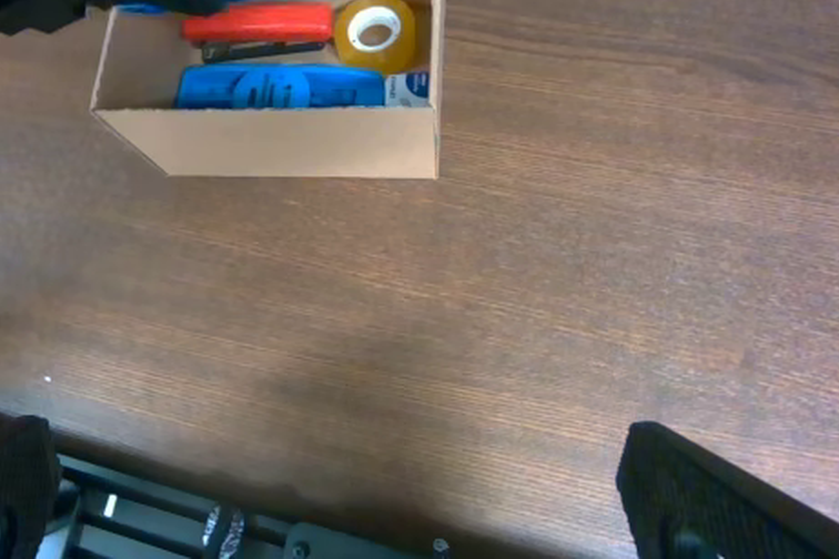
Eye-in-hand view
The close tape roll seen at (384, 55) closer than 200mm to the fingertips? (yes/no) No.
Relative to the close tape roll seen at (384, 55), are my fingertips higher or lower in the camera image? Lower.
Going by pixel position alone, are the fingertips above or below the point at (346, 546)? Above.
